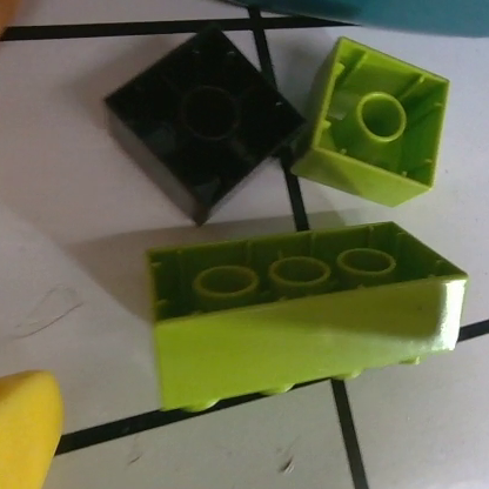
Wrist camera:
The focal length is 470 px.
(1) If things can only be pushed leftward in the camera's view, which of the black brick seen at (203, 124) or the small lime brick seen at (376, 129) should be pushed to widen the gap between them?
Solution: the black brick
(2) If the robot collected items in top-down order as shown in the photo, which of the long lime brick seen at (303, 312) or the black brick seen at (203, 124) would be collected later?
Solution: the long lime brick
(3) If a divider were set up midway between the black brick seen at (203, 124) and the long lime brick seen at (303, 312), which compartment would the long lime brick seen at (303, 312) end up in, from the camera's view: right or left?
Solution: right
